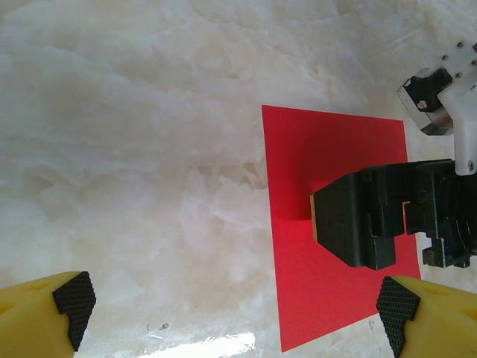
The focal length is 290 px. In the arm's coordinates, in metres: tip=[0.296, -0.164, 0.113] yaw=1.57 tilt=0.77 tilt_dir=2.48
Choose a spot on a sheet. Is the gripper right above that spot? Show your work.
Sheet: pixel (328, 149)
Going straight down, the gripper lands at: (151, 255)
Gap right in the image ~ 0.153 m
Gap up in the image ~ 0.084 m
Image right, in the arm's axes = (cos(yaw), sin(yaw)) = (cos(1.57), sin(1.57)) = (0.001, 1.000)
Image up, in the arm's axes = (-sin(yaw), cos(yaw)) = (-1.000, 0.001)
Move = gap right * image right + gap up * image up = 0.153 * (0.001, 1.000) + 0.084 * (-1.000, 0.001) = (-0.084, 0.153) m
Goal = tip + move = (0.296, -0.164) + (-0.084, 0.153) = (0.212, -0.011) m
Length of the move = sqrt((-0.084)**2 + 0.153**2) = 0.175 m
Lined up (within 0.02 m)? 0.175 >= 0.02, so no
